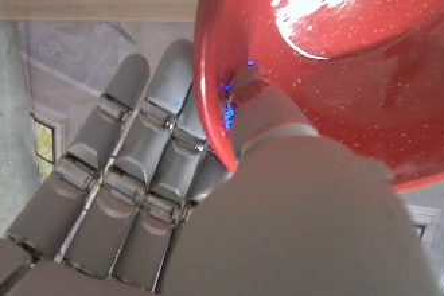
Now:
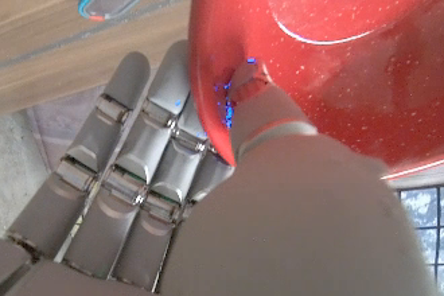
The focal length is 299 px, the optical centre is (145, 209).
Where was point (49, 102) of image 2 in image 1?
[42, 22]
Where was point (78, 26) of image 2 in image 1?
out of view
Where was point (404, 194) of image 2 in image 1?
hidden
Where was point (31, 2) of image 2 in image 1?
out of view
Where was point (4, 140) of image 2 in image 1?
out of view
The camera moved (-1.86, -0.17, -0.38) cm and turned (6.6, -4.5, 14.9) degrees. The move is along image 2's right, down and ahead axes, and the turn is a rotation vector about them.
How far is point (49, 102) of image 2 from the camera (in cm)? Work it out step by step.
Match in image 1: (42, 22)
Lens distortion: small, but non-square pixels can throw off triangulation
Depth ~ 69.2 cm
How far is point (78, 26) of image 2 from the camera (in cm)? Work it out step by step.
Match in image 1: out of view, so can't triangulate
Depth ~ 35.8 cm
